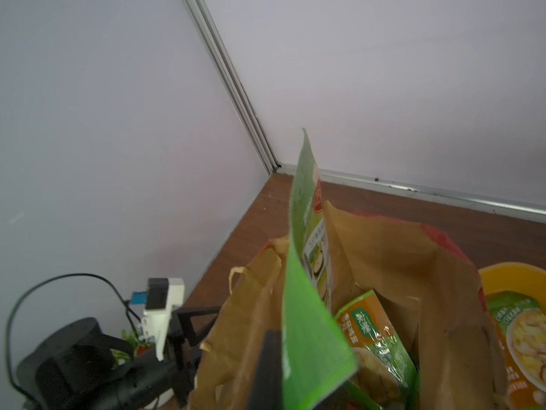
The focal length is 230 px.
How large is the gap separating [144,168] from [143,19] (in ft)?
0.848

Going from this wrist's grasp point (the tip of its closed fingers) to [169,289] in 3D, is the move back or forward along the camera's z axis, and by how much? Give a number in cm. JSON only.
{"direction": "forward", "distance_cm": 18.4}

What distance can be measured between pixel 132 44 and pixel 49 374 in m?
0.480

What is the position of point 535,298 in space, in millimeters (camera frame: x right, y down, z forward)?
(377, 125, 334)

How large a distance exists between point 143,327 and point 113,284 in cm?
28.9

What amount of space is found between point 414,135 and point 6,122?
0.675 m

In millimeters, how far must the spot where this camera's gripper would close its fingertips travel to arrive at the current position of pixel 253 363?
181

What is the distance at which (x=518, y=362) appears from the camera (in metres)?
0.307

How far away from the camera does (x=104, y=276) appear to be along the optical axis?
48.3 centimetres

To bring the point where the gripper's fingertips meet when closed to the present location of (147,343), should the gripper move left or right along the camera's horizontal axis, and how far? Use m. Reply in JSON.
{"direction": "left", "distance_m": 0.167}

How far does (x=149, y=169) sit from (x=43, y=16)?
0.846 ft

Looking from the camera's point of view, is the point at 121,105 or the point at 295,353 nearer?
the point at 295,353

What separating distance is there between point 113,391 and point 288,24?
569mm

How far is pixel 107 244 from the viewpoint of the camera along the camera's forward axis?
0.473 m

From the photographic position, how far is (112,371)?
276mm

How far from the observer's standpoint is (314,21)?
15.34 inches

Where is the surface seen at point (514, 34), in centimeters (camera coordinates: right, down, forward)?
(29.6, -19.5, 28.6)

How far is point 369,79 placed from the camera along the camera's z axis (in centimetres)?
41.0

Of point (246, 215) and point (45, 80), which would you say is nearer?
point (45, 80)

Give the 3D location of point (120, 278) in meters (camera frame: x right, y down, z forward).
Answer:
(-0.342, 0.154, 0.508)

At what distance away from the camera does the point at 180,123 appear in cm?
52.1

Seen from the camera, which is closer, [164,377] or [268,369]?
[268,369]

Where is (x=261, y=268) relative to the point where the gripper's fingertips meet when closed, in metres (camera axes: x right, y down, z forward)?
(-0.012, 0.017, 0.169)

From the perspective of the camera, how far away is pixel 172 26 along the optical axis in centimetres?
46.0

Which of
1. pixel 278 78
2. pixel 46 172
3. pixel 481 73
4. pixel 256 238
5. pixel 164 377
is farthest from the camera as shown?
pixel 256 238

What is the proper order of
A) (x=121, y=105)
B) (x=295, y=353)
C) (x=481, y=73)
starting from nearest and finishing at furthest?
(x=295, y=353) < (x=481, y=73) < (x=121, y=105)

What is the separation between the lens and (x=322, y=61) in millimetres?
431
